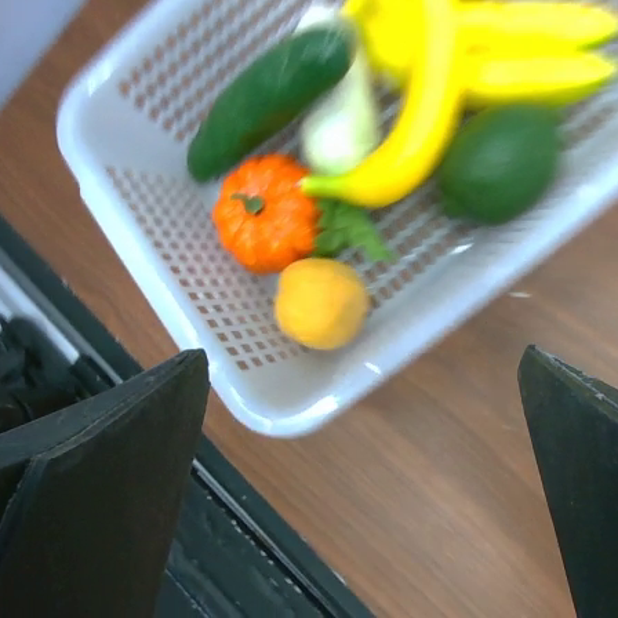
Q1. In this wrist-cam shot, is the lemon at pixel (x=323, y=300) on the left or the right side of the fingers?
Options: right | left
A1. left

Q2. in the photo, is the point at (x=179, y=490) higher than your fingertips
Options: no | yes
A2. no

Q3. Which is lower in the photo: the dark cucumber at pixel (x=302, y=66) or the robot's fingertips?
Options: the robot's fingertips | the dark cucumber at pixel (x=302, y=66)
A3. the robot's fingertips

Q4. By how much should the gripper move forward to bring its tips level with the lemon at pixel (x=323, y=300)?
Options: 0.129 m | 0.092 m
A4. 0.129 m

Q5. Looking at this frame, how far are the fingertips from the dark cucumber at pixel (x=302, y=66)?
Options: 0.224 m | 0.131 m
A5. 0.224 m

